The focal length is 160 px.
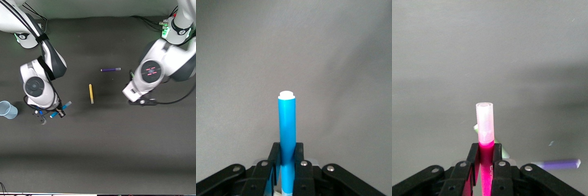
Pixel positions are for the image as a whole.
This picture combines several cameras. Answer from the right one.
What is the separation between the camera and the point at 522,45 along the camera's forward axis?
1.052 ft

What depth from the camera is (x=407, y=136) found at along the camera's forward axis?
436 mm

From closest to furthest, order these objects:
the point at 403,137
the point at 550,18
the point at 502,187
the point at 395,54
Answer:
the point at 502,187 → the point at 550,18 → the point at 395,54 → the point at 403,137

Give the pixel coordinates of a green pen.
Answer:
(504, 151)

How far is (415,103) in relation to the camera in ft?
1.293

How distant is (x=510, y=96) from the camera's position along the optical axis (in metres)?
0.365

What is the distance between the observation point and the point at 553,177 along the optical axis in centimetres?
9.8

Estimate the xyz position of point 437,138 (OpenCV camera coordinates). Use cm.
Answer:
(-14.1, 10.8, 42.9)

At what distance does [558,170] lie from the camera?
0.435 metres

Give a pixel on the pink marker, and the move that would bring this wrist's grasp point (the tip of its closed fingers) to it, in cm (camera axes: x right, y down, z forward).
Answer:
(485, 122), offset (-0.1, -4.2, -2.0)

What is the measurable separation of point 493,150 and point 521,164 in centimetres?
33.1

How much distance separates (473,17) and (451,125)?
25.8cm

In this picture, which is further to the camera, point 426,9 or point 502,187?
point 426,9

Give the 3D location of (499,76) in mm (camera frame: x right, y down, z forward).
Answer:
(21, -47, 350)

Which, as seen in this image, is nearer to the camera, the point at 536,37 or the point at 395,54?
the point at 536,37

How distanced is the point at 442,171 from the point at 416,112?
328 millimetres

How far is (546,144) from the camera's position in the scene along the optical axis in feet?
1.332

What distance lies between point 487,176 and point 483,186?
1.3 centimetres

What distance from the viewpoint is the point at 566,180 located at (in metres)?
0.446
